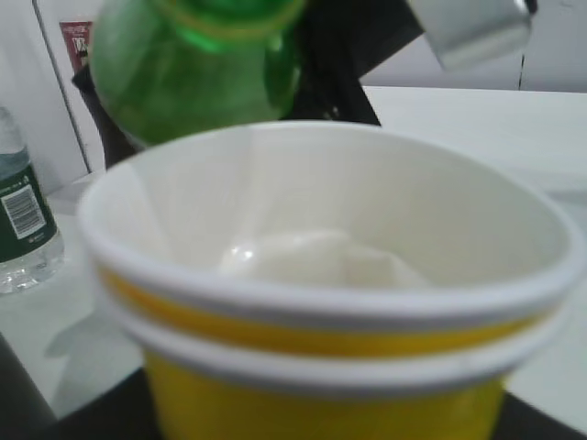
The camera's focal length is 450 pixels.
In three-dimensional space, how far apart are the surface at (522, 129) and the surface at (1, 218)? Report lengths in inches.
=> That's roughly 19.0 inches.
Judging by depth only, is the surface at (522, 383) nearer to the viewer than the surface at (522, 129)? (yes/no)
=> yes
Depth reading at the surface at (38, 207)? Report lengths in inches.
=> Approximately 11.8 inches.
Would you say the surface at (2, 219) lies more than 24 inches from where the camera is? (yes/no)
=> no
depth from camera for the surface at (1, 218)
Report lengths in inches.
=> 10.9 inches from the camera.
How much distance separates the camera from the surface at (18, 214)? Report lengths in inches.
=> Estimated at 11.3 inches.
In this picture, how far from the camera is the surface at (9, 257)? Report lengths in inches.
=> It's about 11.2 inches away.
